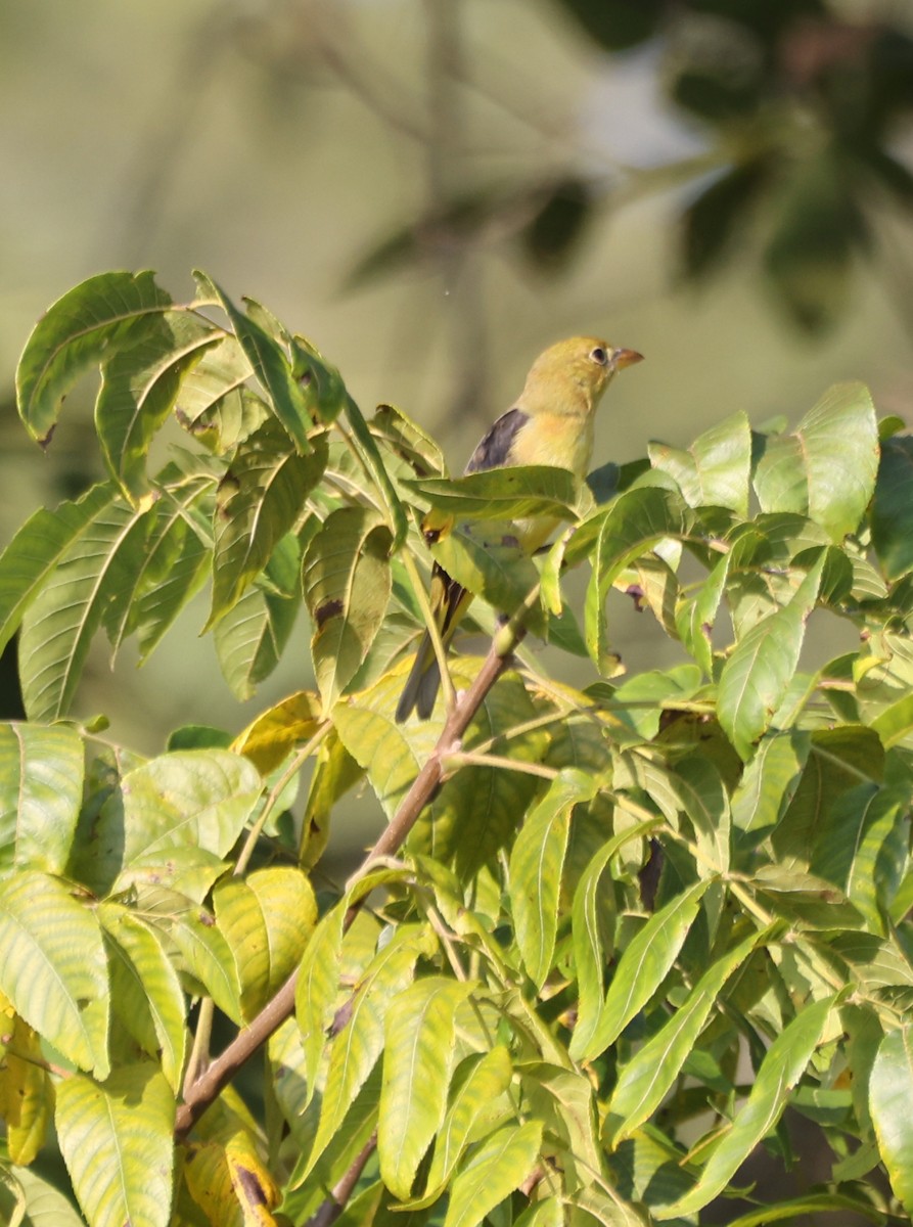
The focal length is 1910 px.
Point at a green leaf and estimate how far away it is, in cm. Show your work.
Position in the image: (367, 1027)
Edge pixels: (306, 1172), (411, 926)
Size in pixels = sqrt((411 - 306)^2 + (1172 - 926)^2) = 267 px
True size ≈ 9.5 cm
Depth = focal length * true size / size in pixels = 1910 * 9.5 / 267 = 68.0 cm
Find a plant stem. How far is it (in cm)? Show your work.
Position in the image: (377, 852)
Edge pixels: (182, 1135), (535, 590)
Size in pixels = sqrt((535 - 182)^2 + (1135 - 590)^2) = 649 px
True size ≈ 24.4 cm
Depth = focal length * true size / size in pixels = 1910 * 24.4 / 649 = 71.8 cm
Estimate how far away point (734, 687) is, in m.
0.668
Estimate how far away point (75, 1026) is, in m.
0.666
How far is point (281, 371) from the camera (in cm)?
67.4
